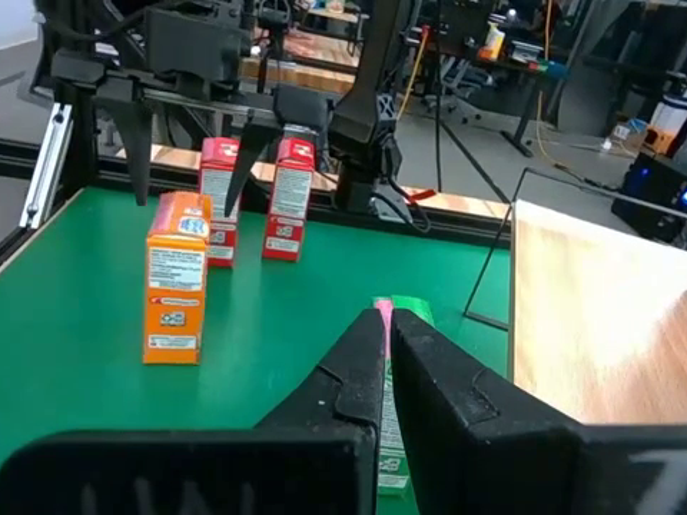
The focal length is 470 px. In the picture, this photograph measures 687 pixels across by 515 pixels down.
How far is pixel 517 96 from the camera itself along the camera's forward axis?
174.00 inches

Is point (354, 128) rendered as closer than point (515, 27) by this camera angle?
Yes

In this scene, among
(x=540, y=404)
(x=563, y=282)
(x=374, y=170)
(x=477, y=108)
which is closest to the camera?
(x=540, y=404)

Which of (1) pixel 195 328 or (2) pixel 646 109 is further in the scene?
(2) pixel 646 109

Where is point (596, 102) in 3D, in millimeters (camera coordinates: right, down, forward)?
(2401, -1475, 4351)

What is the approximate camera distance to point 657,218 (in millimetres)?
3075

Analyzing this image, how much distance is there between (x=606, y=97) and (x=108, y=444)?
518.7cm

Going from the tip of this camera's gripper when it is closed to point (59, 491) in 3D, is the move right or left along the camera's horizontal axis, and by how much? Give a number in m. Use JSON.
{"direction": "left", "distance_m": 0.033}

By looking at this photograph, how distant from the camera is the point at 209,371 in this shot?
0.386m

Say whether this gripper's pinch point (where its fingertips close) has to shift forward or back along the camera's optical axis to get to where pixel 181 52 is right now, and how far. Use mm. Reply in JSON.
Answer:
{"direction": "forward", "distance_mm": 180}

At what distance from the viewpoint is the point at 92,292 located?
0.439 meters

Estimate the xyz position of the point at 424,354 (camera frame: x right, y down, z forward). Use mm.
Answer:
(14, 17, 81)

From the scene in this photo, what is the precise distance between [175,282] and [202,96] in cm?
13.4

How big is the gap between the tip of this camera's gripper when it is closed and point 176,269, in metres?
0.258

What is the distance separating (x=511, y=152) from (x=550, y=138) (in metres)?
0.531

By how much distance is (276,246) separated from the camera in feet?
1.751

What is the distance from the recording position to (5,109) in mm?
2498

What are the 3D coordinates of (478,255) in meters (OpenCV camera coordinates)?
(0.193, -0.003, 0.661)

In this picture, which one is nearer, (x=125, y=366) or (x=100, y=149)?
(x=125, y=366)

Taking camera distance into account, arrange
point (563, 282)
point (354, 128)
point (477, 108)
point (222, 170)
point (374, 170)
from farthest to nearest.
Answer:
point (477, 108) > point (374, 170) > point (354, 128) > point (222, 170) > point (563, 282)

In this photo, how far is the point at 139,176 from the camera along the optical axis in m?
0.336

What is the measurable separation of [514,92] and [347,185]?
14.317 feet

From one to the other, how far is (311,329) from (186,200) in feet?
0.571

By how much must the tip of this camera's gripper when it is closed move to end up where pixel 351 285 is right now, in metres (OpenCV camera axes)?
(-0.003, 0.014, 0.425)

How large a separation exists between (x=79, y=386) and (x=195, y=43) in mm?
260

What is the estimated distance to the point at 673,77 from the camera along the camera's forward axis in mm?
3852

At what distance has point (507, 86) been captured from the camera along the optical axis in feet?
14.369
